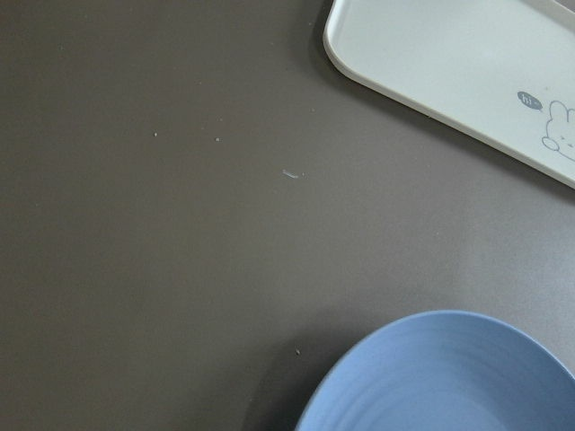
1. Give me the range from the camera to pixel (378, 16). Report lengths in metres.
roughly 0.358 m
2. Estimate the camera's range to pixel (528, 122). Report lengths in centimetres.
roughly 37.2 cm
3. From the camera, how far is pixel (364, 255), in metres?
roughly 0.275 m
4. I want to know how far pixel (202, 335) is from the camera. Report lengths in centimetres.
roughly 22.7 cm
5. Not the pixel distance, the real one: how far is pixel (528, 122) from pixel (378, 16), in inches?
roughly 6.4 in
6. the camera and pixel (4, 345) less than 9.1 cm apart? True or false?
false
